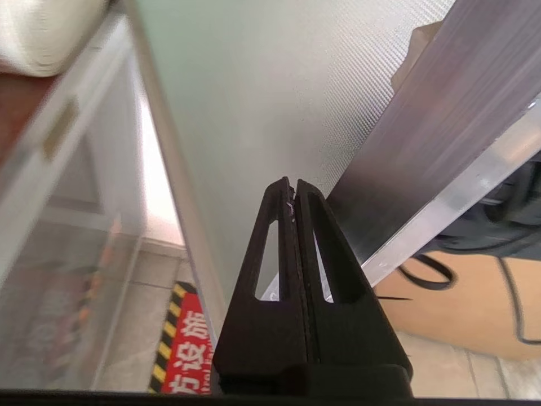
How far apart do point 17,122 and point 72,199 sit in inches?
6.33

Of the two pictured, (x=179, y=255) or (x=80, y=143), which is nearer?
(x=80, y=143)

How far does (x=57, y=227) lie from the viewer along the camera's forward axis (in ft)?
1.626

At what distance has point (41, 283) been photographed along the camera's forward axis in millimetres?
478

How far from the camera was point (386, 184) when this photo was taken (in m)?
0.115

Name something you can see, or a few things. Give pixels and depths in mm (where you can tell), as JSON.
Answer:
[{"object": "white rolled hose", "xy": [5, 33], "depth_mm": 366}, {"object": "door", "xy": [462, 140]}]

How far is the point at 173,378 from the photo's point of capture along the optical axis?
1059mm

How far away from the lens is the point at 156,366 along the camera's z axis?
106.4 centimetres

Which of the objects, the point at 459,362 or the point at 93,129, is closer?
the point at 93,129

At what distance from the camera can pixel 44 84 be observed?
1.469ft

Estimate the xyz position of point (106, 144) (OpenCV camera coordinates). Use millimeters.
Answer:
(-297, -106, 657)

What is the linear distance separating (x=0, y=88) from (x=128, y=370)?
88.0 cm

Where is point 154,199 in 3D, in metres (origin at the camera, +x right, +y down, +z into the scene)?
(-0.328, -0.010, 1.031)

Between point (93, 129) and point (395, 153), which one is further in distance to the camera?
point (93, 129)

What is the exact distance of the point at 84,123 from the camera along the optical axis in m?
0.534

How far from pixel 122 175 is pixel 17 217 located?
0.425 meters

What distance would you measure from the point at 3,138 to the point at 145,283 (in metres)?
0.876

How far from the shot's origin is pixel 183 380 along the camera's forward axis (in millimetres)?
1062
